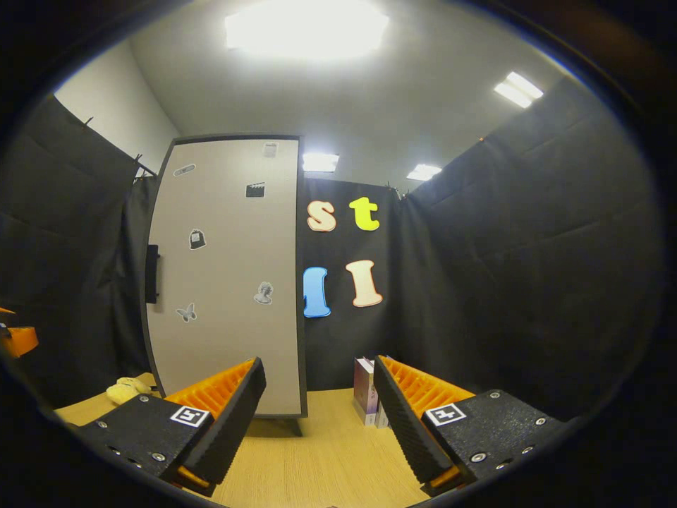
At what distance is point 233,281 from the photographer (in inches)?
20.01

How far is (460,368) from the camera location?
78.1 cm

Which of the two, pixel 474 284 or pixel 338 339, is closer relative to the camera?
pixel 474 284

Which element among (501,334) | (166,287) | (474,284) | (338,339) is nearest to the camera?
(166,287)

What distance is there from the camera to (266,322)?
515mm

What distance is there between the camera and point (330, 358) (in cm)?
124.8

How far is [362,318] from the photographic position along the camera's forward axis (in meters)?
1.348

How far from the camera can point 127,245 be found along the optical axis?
94.8 cm

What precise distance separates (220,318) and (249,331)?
82mm

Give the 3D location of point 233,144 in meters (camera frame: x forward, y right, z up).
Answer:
(0.545, -0.302, 0.371)

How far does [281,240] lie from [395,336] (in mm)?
1052

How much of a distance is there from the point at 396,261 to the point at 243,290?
1.116 metres

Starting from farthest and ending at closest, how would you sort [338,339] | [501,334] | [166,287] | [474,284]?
[338,339]
[474,284]
[501,334]
[166,287]

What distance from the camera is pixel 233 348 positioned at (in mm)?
482

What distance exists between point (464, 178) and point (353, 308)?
1.040 metres

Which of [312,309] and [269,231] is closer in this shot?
[269,231]

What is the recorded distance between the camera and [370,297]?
139.7 cm

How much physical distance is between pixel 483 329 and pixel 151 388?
4.611ft

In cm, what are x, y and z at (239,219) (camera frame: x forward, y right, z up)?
(53.2, -24.9, 10.0)

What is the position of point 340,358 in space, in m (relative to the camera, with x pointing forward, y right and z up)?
(1.256, 0.022, -0.718)

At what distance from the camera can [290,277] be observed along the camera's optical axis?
0.549 metres

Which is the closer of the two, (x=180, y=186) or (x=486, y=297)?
(x=180, y=186)

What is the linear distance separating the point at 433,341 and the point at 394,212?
3.422ft
